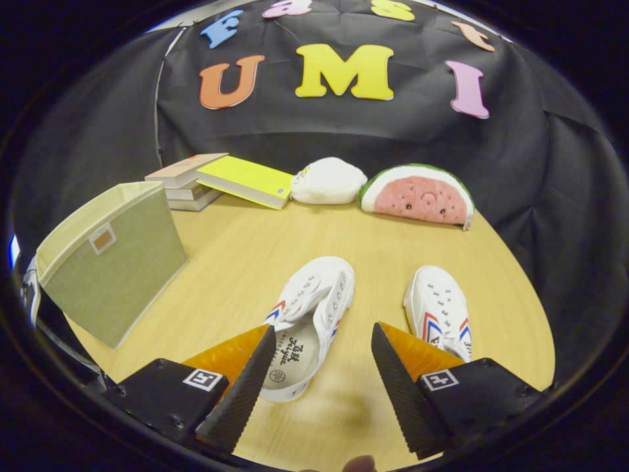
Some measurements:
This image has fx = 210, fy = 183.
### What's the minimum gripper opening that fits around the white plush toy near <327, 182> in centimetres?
18.8

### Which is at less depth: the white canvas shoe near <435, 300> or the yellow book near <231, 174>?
white canvas shoe

